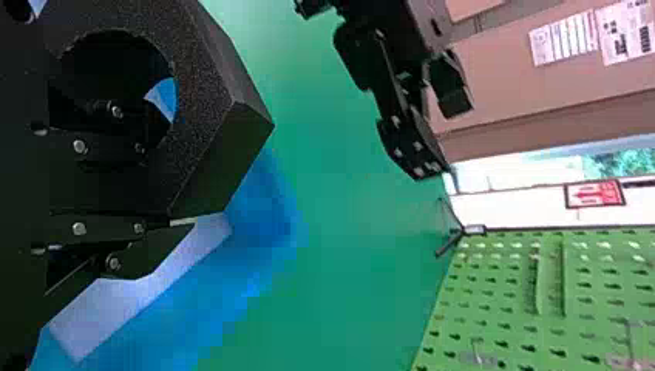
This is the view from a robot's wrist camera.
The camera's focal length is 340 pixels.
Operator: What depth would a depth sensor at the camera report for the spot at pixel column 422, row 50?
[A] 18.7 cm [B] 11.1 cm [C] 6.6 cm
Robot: [A]
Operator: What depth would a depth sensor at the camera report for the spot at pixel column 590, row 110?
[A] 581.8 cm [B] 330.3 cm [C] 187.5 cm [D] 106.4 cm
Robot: [C]
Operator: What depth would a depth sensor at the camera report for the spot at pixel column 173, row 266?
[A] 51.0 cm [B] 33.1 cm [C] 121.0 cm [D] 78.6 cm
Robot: [B]
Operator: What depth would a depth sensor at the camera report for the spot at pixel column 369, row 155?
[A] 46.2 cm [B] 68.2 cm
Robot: [B]
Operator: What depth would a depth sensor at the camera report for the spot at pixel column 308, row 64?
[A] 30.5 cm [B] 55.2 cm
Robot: [B]
